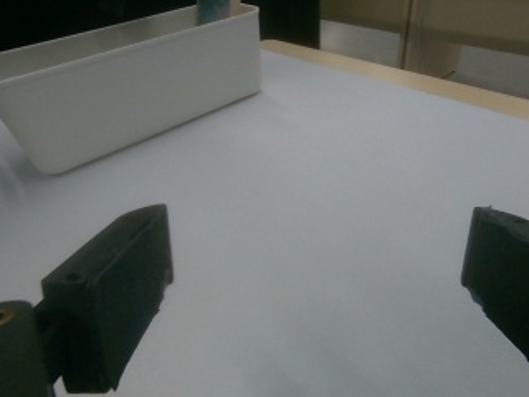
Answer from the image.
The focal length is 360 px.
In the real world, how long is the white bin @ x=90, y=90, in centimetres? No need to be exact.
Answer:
26 cm.
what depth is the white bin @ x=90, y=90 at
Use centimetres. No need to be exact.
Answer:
32 cm.
